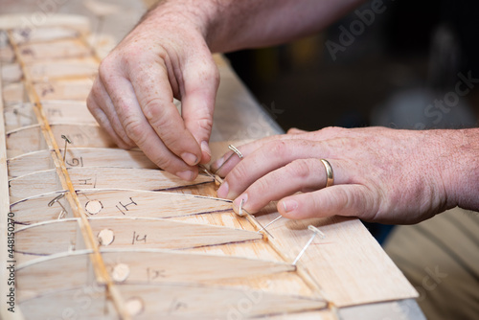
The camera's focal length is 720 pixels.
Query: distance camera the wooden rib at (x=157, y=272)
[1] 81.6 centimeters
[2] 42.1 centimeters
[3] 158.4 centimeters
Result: 2
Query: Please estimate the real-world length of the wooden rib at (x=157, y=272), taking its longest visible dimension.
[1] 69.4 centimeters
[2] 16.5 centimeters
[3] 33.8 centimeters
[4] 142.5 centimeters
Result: 2
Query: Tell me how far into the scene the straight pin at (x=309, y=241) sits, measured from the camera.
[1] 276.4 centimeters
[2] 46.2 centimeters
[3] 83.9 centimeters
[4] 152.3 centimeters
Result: 2
